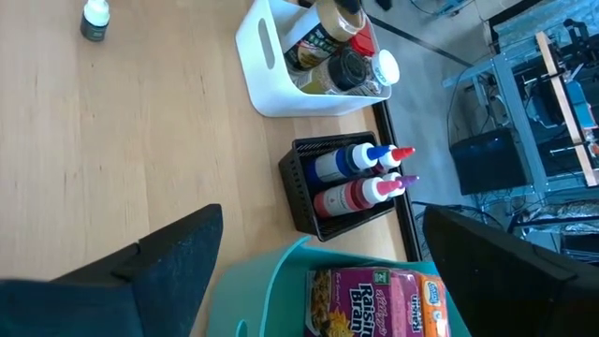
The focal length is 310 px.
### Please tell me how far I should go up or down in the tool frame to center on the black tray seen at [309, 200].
down by 9.3 cm

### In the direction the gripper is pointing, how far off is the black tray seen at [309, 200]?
19.7 cm

